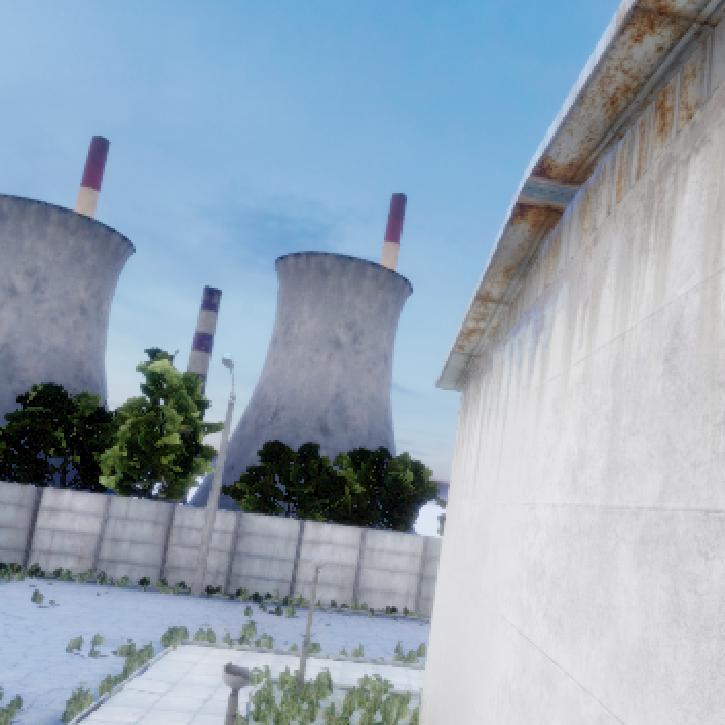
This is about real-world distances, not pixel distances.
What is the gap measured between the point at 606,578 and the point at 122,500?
29.9 meters

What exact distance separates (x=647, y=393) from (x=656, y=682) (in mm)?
1871

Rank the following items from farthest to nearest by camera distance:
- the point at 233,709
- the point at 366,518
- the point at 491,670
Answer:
the point at 366,518 > the point at 491,670 > the point at 233,709

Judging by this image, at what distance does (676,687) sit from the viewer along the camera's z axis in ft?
10.7

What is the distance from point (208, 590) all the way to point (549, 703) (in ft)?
88.2

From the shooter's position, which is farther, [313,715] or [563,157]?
[313,715]

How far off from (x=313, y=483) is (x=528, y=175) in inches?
1084

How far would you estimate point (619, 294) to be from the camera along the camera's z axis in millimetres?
5285

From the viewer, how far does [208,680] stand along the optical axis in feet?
56.2

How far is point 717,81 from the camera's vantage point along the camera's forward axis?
4072 mm

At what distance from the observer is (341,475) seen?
3793 centimetres

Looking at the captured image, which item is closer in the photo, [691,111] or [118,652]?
[691,111]

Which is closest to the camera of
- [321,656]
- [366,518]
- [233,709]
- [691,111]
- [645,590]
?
[645,590]

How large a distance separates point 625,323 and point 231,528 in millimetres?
28040

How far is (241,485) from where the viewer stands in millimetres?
33546

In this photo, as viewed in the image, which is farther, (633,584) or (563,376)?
(563,376)

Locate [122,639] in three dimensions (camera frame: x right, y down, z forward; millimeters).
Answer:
(-6950, 8266, 20073)

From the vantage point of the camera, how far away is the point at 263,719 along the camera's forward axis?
14.3m

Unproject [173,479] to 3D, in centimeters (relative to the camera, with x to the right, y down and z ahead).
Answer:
(-896, 584, 3333)

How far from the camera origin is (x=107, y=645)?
19.6m

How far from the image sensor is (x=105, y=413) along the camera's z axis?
36.9 meters

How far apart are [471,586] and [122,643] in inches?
549

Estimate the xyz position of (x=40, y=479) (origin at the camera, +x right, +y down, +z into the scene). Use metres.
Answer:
(-16.17, 6.16, 35.94)
